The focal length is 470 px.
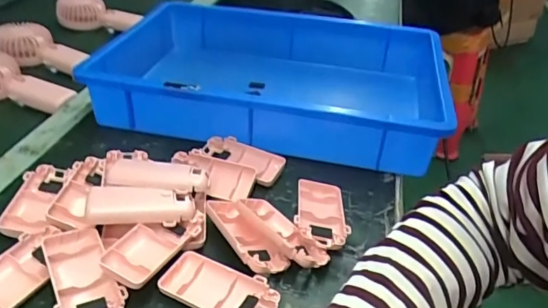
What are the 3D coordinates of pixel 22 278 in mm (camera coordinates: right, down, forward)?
(-207, 102, 382)

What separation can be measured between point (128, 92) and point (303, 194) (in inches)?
9.27

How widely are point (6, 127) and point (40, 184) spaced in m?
0.23

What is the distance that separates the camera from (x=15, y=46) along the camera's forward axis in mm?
719

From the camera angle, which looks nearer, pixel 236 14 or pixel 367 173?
pixel 367 173

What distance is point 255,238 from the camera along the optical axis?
43.3cm

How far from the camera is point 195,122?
1.829 feet

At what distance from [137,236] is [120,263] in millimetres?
32

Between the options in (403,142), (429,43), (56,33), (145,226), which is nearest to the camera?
(145,226)

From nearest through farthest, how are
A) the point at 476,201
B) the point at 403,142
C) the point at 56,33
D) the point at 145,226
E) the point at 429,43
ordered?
the point at 476,201 → the point at 145,226 → the point at 403,142 → the point at 429,43 → the point at 56,33

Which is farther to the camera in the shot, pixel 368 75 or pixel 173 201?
pixel 368 75

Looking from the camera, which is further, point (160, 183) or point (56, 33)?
point (56, 33)

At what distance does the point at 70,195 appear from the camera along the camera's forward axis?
1.493 feet

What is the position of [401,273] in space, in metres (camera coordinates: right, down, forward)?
(0.081, 0.076, 0.299)

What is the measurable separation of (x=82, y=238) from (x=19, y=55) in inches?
17.94

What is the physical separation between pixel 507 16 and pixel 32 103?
2.17 m

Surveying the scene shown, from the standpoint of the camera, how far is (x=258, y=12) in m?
0.77

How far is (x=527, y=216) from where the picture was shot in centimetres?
29.5

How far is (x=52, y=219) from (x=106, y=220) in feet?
0.19

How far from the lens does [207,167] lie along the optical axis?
0.52 meters

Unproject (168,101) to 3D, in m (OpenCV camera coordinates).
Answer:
(-0.121, -0.060, 0.536)

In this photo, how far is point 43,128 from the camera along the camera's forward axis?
1.865 feet

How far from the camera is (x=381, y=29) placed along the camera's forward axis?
2.413ft
